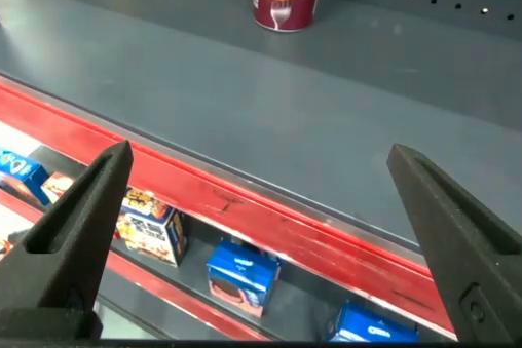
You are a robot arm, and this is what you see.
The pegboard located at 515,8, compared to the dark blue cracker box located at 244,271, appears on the right side in the image.
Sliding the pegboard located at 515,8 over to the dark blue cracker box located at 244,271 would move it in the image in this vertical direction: down.
